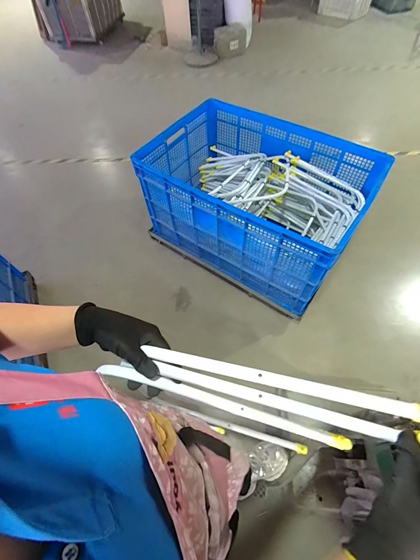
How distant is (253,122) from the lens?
4.922 feet

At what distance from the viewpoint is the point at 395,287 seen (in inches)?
60.87

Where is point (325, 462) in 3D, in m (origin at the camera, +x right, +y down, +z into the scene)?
(0.464, 0.734, 1.096)

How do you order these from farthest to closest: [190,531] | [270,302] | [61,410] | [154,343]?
[270,302] → [154,343] → [190,531] → [61,410]

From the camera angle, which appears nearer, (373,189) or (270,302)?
(373,189)

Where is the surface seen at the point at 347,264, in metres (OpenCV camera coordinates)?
(0.809, -0.093, 1.610)

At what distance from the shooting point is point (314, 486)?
108.6 cm

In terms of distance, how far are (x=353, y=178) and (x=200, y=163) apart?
0.944 m

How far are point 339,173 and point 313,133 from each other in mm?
250

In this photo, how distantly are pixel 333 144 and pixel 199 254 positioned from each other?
35.67 inches

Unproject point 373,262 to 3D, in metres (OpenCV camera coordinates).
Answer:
(0.967, -0.103, 1.608)

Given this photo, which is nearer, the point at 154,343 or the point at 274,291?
the point at 154,343

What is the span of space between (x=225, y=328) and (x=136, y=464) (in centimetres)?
149.7

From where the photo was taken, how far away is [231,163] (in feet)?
5.800

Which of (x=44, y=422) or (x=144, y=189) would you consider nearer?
(x=44, y=422)

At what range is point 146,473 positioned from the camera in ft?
0.685

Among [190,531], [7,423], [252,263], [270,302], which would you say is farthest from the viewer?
[270,302]

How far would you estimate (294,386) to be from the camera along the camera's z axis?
0.350 meters

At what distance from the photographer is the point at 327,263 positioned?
1031mm

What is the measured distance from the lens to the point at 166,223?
1.649 m

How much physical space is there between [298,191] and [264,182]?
0.193 m

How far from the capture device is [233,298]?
1.603 metres

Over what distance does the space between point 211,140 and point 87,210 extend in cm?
107.9
